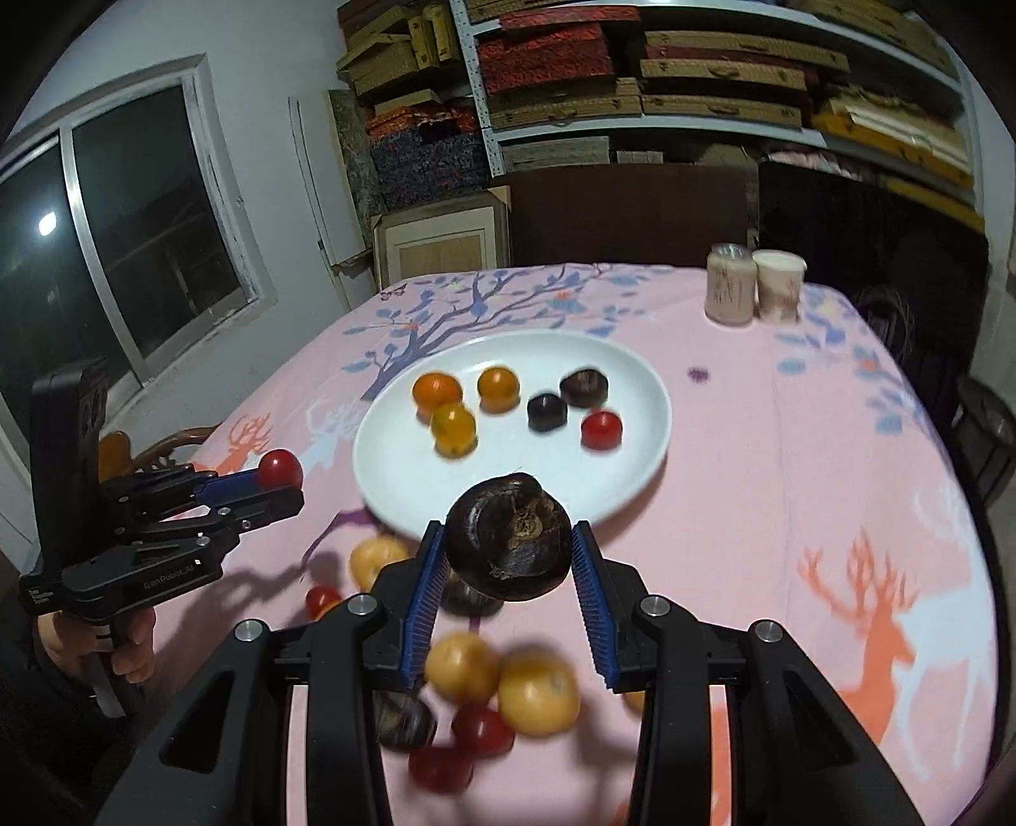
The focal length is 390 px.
Question: I need the width of the dark wrinkled fruit. Answer in cm. Leave out the unit.
Answer: 3.8

Question: Need depth of the dark wrinkled fruit from the camera. Answer in cm. Leave out the unit.
Answer: 11.0

Question: distance between the dark wrinkled fruit at (508, 545) and the plate at (394, 471) in cm? Leave out the unit.
Answer: 22.4

